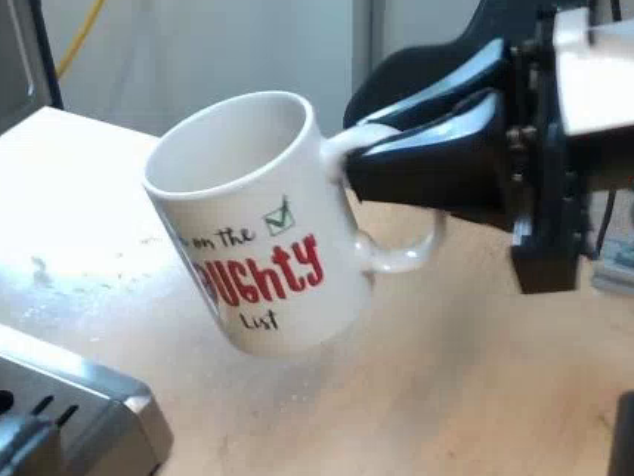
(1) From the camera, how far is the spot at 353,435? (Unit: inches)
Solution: 20.3 inches
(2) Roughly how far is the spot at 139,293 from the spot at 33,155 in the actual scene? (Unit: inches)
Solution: 8.3 inches
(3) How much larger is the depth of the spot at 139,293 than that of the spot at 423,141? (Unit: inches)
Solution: 10.6 inches
